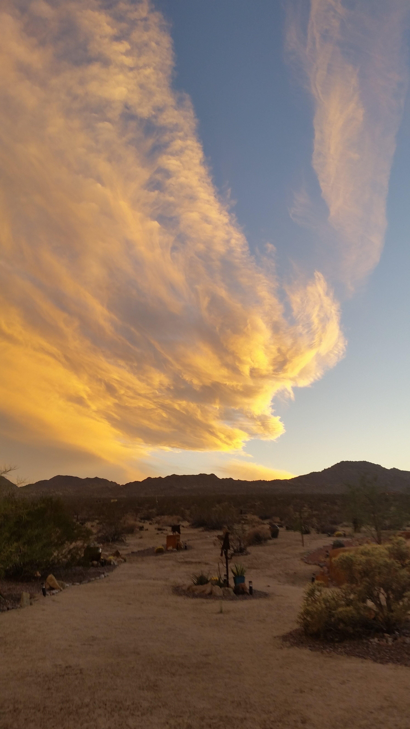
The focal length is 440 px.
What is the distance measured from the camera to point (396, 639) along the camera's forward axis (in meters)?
8.00

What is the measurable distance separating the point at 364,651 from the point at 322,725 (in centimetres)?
288

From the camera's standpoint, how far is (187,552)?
22.8 metres

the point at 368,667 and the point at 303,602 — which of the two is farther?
the point at 303,602

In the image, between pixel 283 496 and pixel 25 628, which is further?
pixel 283 496

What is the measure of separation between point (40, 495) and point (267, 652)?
13.0 m

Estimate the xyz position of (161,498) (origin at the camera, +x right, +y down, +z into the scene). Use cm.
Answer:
(-710, 2195, 7250)

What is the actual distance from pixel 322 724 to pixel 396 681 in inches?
68.8

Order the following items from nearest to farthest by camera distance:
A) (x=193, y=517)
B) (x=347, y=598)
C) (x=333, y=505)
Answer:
(x=347, y=598) < (x=193, y=517) < (x=333, y=505)

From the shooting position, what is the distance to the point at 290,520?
38.9 m

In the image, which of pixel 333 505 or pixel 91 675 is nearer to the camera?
pixel 91 675

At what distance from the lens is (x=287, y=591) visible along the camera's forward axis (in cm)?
1391

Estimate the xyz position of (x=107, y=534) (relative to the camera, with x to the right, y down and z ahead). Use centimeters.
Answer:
(-630, 1101, 2872)

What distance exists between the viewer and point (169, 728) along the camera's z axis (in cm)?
514

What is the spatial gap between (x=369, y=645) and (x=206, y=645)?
2.97m

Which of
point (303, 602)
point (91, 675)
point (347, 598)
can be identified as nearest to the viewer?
point (91, 675)

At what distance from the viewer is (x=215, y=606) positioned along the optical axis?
1194 centimetres

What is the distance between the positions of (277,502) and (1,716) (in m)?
56.1

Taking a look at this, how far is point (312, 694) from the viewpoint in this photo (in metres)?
6.01

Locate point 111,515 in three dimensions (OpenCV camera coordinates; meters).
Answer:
(-9.14, 14.68, 43.16)

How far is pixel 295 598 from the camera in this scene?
42.0 feet

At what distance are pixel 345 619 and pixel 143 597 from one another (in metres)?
6.54

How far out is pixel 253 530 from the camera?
87.4ft
